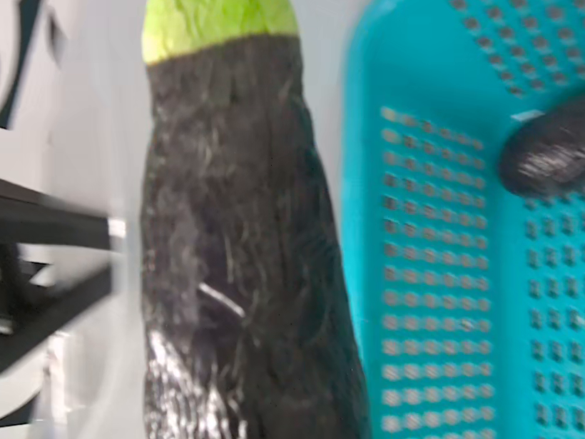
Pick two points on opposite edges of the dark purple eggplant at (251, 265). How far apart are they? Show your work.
Physical size ≈ 3.1 cm
Edge pixels: (141, 272), (341, 260)
Size in pixels = √((341 − 141)² + (272 − 260)²) = 200 px
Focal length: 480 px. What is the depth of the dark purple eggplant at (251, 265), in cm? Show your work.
Distance = focal length × physical size / size in pixels = 480 × 3.1 / 200 = 7.4 cm
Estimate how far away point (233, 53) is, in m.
0.07
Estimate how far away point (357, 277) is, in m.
0.22
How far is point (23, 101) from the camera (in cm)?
61.9
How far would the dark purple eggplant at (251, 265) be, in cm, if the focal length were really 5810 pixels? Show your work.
Distance = focal length × physical size / size in pixels = 5810 × 3.1 / 200 = 90.1 cm
